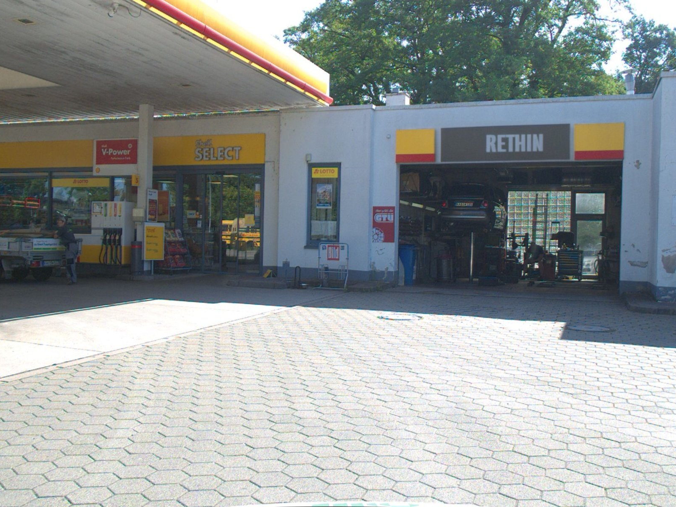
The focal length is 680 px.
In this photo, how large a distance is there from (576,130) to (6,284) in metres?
13.5

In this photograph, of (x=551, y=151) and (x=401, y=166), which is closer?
(x=551, y=151)

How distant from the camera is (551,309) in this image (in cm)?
1211

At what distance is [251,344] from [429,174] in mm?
13031

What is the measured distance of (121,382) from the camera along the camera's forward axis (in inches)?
239

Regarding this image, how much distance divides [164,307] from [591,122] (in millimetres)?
10806

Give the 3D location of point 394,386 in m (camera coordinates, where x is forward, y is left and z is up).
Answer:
(6.19, -0.51, -1.15)

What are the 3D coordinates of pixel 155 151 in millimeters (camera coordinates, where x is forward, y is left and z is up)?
(20248, 5449, 2897)

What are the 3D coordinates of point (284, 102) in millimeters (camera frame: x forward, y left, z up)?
(19003, 1495, 4022)

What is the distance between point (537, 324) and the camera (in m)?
10.0

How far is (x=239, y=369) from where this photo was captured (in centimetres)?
662

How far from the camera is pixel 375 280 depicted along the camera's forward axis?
16.5 m

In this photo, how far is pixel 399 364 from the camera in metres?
7.12

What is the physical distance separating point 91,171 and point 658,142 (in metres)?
16.0

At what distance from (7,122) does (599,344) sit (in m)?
20.4

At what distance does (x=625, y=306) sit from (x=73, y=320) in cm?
933

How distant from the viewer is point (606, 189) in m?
24.4

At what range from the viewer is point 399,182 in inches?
710

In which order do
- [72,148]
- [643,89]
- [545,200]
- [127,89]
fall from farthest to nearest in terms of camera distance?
[545,200] > [72,148] > [127,89] > [643,89]

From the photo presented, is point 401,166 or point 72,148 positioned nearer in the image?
point 401,166

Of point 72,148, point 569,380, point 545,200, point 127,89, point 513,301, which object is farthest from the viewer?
point 545,200

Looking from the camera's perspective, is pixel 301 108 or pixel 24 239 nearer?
pixel 24 239

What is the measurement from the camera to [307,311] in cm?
1102
